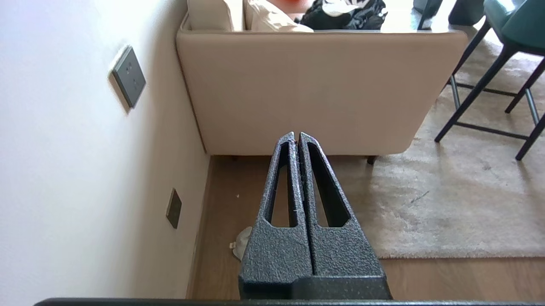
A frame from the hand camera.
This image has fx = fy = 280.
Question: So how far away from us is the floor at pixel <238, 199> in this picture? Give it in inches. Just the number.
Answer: 47.3

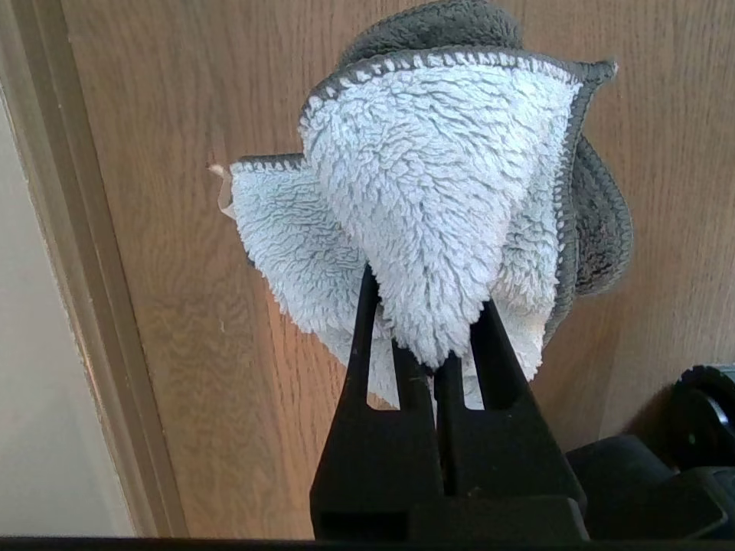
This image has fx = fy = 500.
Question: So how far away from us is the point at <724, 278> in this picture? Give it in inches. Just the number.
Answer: 19.1

